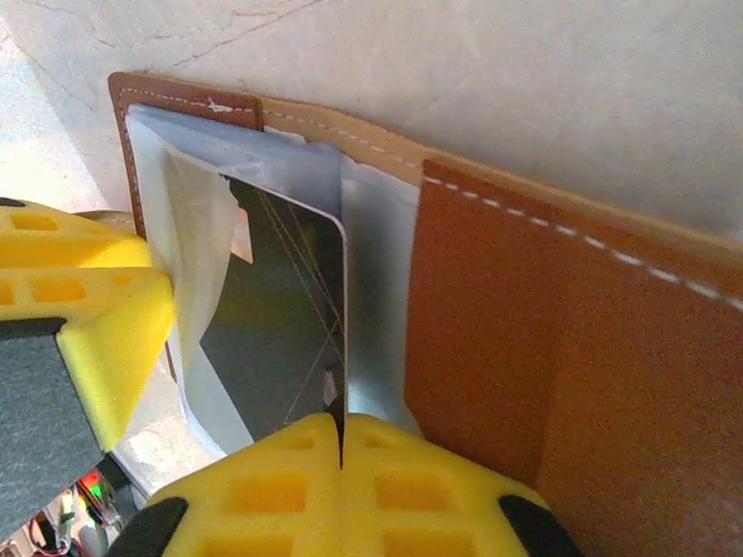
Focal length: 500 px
- Give the horizontal offset in the image from the fingertips to the card holder at [575, 335].
A: right by 1 inch
B: left by 1 inch
- A: right by 1 inch
- Please estimate the fingertips' distance from the dark grey credit card. Use inches. No need to be exact.
- 1 inch
